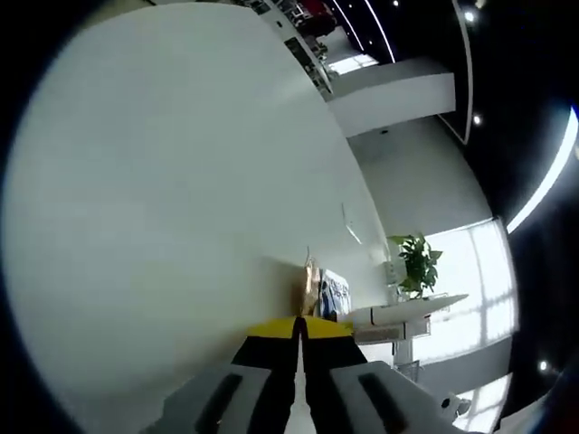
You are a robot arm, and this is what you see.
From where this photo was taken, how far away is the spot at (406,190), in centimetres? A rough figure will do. It's roughly 249 cm from the lens.
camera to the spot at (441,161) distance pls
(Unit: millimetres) 2297 mm or so.
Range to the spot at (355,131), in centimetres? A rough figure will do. 243 cm or so.
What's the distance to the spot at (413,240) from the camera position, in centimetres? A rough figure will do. Close to 101 cm.
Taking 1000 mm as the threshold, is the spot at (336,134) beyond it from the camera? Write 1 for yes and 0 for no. 0
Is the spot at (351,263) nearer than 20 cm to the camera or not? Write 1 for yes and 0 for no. 0
